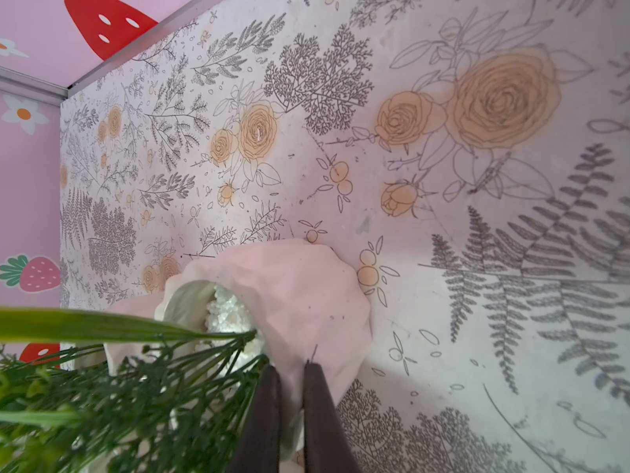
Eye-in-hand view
Distance of point (232,404) relative to point (601,369) in cm? Answer in JSON.
=> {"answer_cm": 14.1}
Is it more than 20 centimetres from the camera to point (514,192)? Answer in JSON.
=> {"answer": false}
Would you say point (93,234) is behind point (417,229), depth-wise, from the camera's view? Answer in JSON.
=> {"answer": true}
Distance of point (570,215) from the lens in cm? Answer in JSON.
=> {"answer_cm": 11.6}
Could you work out the distance between point (93,234) and point (417,229) in cm? Answer in JSON.
=> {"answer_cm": 44.5}
Straight-line distance, point (514,192) to point (570,215) in cm? Answer in JSON.
=> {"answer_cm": 2.0}
